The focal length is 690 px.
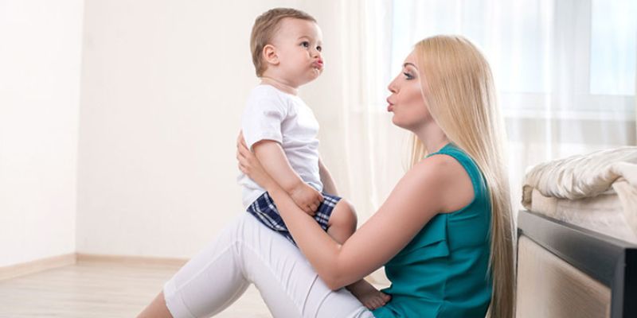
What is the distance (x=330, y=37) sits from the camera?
12.0 ft

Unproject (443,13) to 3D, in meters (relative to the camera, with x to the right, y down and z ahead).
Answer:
(0.65, -0.76, 3.61)

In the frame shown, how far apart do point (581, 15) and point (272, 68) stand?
2.27 meters

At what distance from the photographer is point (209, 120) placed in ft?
12.7

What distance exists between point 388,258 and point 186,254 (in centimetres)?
280

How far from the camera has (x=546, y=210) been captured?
4.53 ft

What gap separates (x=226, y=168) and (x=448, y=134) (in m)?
2.67

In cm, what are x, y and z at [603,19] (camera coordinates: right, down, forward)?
(145, -71, 351)

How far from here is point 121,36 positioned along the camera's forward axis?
3.96m

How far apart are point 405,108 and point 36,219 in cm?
265

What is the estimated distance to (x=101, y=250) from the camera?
3.95 m

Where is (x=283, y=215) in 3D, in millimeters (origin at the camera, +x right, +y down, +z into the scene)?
(-71, 117, 1420)

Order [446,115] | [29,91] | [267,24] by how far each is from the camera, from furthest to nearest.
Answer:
[29,91], [267,24], [446,115]

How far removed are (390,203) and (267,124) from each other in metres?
0.51

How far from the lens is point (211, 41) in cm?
389

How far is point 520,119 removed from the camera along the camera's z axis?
140 inches

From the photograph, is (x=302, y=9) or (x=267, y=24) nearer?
(x=267, y=24)

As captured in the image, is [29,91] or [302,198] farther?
[29,91]

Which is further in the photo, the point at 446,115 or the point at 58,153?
the point at 58,153

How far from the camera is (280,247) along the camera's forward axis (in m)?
1.41

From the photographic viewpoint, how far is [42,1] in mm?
3479

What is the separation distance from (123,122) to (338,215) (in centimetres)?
275

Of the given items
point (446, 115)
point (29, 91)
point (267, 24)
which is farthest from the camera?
point (29, 91)
